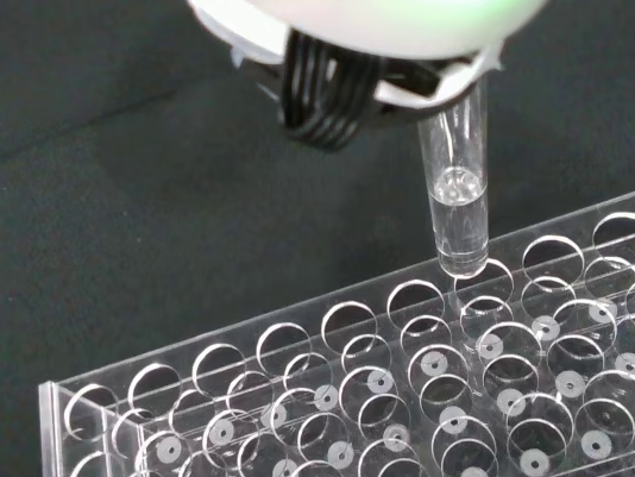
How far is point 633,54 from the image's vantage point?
1.157 feet

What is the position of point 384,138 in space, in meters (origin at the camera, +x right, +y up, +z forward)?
(0.034, 0.050, 0.363)

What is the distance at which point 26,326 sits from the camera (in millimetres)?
361

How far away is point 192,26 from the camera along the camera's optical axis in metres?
0.429

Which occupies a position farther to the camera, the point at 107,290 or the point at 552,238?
the point at 107,290

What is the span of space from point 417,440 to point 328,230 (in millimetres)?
109

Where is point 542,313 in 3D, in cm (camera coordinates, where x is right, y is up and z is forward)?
(9.2, -3.1, 29.6)

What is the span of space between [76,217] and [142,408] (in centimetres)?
13.9

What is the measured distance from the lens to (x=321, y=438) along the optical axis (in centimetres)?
29.7

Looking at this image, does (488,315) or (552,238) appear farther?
(488,315)

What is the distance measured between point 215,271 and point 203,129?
0.086 metres

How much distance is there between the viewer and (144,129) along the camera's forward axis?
0.402 m

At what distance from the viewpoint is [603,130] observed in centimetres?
33.8

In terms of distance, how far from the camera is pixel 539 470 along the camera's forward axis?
275mm

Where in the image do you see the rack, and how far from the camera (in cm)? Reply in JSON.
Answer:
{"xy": [425, 419], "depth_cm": 29.1}

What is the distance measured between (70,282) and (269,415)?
13.2 centimetres

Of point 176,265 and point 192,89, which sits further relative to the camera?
point 192,89

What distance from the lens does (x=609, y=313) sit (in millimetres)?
293
